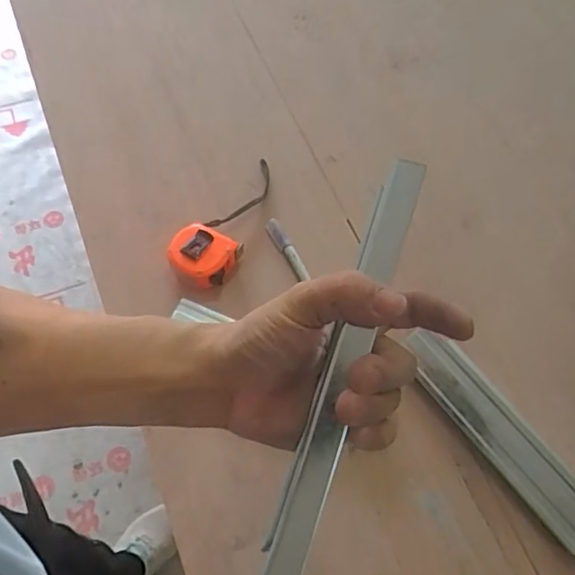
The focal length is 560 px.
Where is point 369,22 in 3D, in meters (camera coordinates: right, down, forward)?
(0.123, -0.397, 0.847)

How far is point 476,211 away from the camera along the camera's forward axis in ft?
2.248

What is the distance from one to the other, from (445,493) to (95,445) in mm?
937

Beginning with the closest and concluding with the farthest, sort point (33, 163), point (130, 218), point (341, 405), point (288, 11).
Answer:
point (341, 405)
point (130, 218)
point (288, 11)
point (33, 163)

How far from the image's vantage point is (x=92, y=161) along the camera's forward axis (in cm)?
69.3

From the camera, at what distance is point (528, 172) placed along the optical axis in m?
0.746

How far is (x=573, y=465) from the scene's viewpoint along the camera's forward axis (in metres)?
0.542

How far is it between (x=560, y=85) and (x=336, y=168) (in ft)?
1.280

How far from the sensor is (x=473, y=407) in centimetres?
55.4

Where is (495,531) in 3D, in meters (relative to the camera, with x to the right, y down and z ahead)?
(0.193, 0.227, 0.524)

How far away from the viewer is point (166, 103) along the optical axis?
0.765 m

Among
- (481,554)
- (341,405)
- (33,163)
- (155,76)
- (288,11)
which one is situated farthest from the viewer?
(33,163)

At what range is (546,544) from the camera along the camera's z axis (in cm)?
51.6

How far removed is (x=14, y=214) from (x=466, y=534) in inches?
55.90

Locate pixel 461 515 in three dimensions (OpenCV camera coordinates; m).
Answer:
(0.163, 0.214, 0.528)

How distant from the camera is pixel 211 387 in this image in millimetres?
313

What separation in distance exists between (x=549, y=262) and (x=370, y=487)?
350 mm

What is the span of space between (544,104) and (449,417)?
0.520m

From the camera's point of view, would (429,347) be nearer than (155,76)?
Yes

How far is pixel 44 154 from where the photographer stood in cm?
164.1

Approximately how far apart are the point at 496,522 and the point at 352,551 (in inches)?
5.47

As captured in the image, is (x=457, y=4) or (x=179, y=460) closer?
(x=179, y=460)
